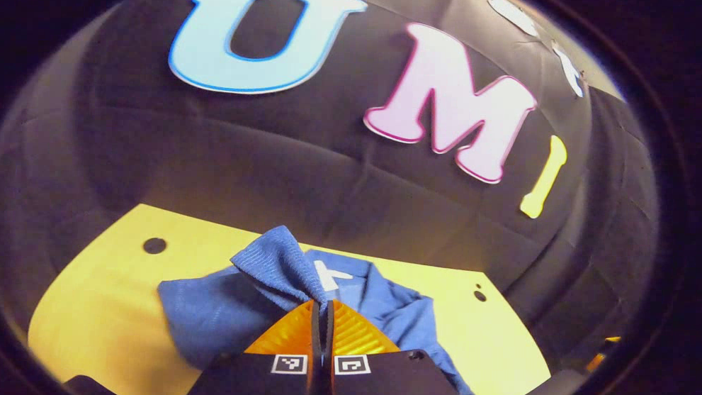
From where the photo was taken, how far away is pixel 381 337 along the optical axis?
0.085 meters

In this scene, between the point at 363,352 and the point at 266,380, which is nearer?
the point at 266,380

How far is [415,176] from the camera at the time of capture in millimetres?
427

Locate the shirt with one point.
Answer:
[222, 312]

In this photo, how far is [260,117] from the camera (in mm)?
319

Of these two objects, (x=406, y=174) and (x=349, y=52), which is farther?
(x=406, y=174)

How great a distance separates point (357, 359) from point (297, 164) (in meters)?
0.350

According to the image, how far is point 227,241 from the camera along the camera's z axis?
402 millimetres

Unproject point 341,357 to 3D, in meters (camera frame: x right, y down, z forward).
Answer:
(-0.001, 0.066, 0.064)

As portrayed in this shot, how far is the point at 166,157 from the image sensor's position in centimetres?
30.5

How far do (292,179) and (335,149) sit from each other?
96 millimetres

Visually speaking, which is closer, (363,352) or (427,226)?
(363,352)

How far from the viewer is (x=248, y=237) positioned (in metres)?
0.433

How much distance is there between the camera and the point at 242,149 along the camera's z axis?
0.338 meters

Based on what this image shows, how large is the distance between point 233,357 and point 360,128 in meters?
0.370

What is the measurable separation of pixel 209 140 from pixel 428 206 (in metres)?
0.449

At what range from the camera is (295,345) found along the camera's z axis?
77 mm

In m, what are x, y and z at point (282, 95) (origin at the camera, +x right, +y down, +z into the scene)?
(-0.099, -0.183, 0.308)
